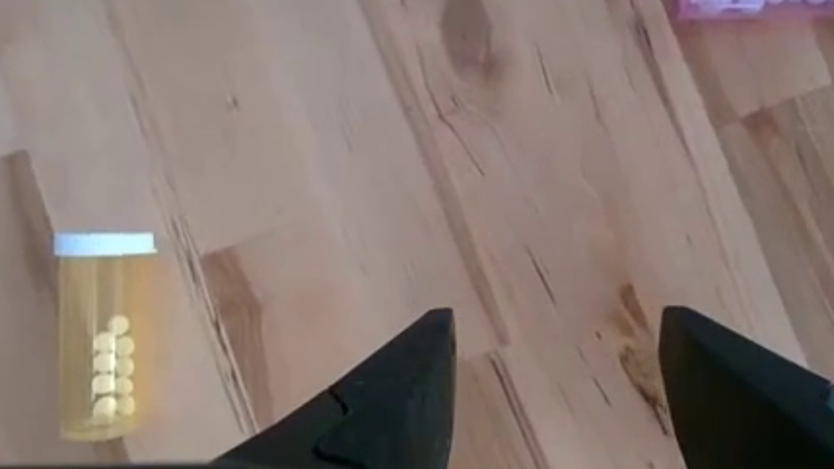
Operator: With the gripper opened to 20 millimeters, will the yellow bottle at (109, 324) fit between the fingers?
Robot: no
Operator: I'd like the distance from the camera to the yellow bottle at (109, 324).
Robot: It's roughly 20.4 centimeters from the lens.
